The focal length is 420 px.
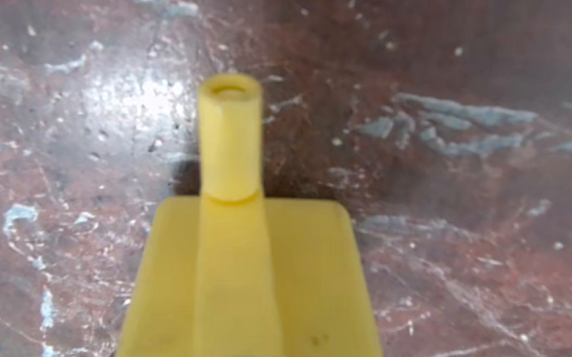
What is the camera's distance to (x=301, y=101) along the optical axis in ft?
0.302

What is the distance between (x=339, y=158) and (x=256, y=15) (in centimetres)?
3.7

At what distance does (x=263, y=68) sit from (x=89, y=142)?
4.8 cm

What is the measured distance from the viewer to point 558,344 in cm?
13.6

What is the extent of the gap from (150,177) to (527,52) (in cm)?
8.8

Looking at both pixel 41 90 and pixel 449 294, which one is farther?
pixel 449 294

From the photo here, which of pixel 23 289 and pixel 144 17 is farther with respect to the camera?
pixel 23 289

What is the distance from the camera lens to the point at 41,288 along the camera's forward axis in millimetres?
135

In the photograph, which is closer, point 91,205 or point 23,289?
point 91,205

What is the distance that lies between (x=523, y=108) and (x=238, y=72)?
0.060m

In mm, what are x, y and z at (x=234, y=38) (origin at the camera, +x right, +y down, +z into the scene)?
(-11, -27, 83)

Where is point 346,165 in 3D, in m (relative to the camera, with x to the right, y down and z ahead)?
(0.014, -0.003, 0.102)

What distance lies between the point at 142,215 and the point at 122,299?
1.48 inches

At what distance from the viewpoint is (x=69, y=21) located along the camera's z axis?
0.082 m

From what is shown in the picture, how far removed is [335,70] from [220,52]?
2.5 cm

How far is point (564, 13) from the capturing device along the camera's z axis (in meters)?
0.080

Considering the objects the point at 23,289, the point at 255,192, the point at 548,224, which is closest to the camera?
the point at 255,192

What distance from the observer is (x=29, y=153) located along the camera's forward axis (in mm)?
103

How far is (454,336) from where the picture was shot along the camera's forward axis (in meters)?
0.137

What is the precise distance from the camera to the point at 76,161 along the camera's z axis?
0.104m

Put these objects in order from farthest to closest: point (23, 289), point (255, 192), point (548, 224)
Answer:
1. point (23, 289)
2. point (548, 224)
3. point (255, 192)

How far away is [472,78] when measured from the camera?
0.088 meters

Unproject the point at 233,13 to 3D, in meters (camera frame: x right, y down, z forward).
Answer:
(-0.011, -0.031, 0.081)
